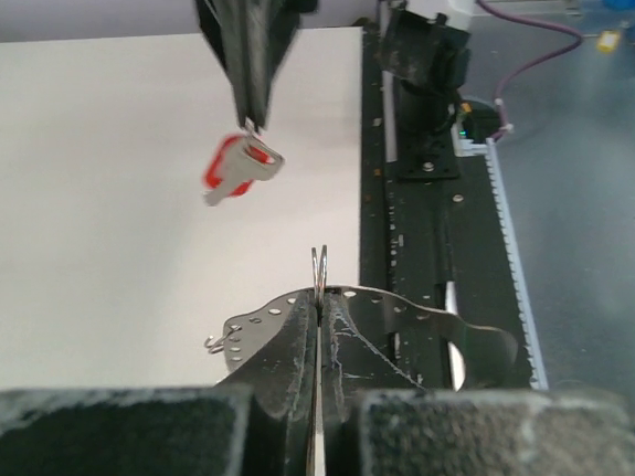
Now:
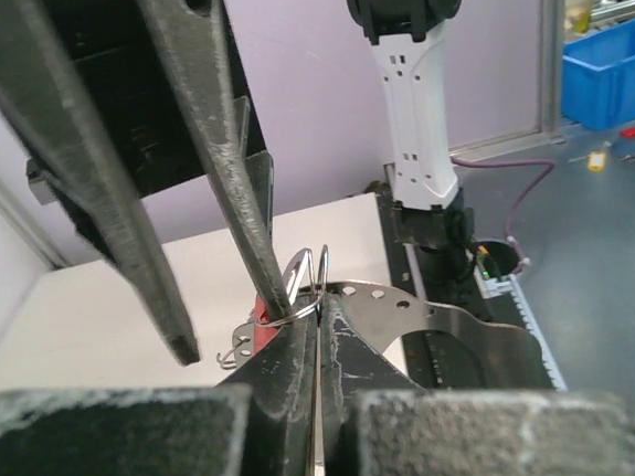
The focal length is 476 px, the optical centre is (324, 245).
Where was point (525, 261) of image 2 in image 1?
[507, 127]
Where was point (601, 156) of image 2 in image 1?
[614, 37]
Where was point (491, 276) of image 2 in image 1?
[469, 137]
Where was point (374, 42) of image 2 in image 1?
out of view
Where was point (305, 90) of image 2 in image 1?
out of view
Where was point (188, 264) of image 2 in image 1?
[136, 65]
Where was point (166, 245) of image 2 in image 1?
[109, 41]
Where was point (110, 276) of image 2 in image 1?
[42, 62]
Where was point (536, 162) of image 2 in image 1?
[543, 31]
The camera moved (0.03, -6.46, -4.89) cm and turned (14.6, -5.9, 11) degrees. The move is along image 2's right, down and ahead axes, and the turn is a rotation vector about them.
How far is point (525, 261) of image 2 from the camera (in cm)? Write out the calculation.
Match in image 1: (507, 127)
Lens distortion: small
Corrected for the turn = (507, 127) rotated by (-14.6, 5.9, -11) degrees = (542, 210)
Parallax in y = 210 - 261 = -51 px
Pixels from centre = 210 - 245 = -35 px
Depth = (focal length · move down - pixels from centre · move ahead) / parallax = (476 · (-6.46) - (-35) · (-4.89)) / (-51) = (-3074.96 - 171.15) / (-51) = -3246.11 / (-51) = 63.6 cm
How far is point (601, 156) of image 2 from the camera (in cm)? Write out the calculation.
Match in image 1: (614, 37)
Lens distortion: small
Corrected for the turn = (614, 37) rotated by (-14.6, 5.9, -11) degrees = (622, 107)
Parallax in y = 107 - 156 = -49 px
Pixels from centre = 107 - 245 = -138 px
Depth = (focal length · move down - pixels from centre · move ahead) / parallax = (476 · (-6.46) - (-138) · (-4.89)) / (-49) = (-3074.96 - 674.82) / (-49) = -3749.78 / (-49) = 76.5 cm
